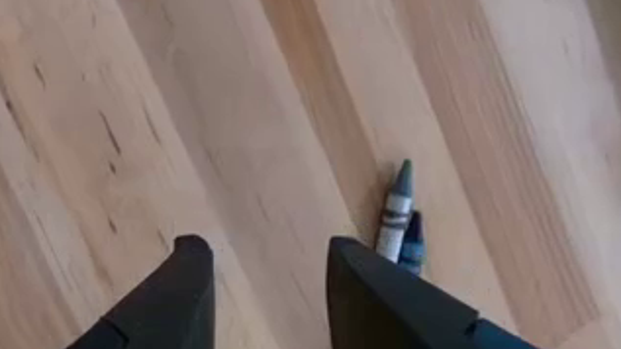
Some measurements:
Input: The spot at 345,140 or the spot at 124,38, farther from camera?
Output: The spot at 345,140.
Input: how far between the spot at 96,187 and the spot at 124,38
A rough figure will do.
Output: 5 cm.
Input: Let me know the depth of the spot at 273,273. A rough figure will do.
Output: 23 cm.
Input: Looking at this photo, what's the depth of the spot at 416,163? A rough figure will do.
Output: 24 cm.
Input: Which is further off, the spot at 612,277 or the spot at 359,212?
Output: The spot at 612,277.
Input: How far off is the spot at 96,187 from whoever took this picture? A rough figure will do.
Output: 20 cm.
